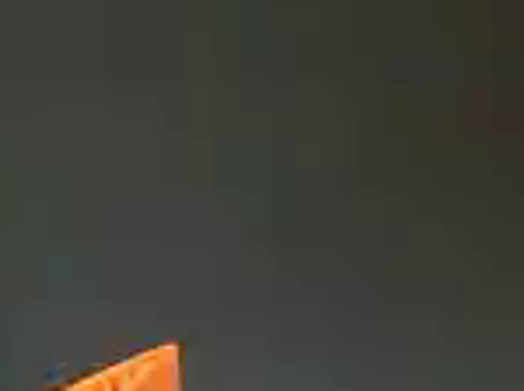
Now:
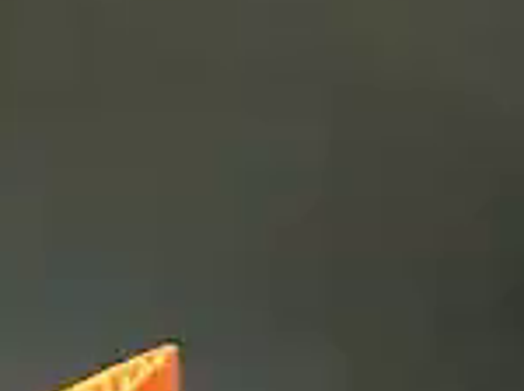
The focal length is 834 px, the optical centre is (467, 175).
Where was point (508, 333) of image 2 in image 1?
out of view
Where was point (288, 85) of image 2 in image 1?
out of view
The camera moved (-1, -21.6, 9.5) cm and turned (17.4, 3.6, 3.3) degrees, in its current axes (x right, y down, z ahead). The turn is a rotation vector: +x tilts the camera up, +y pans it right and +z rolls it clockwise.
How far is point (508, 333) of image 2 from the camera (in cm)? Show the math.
In image 1: out of view, so can't triangulate
Depth by eye ≈ 34.5 cm
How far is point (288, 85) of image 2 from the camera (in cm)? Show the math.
In image 1: out of view, so can't triangulate
Depth by eye ≈ 31.2 cm
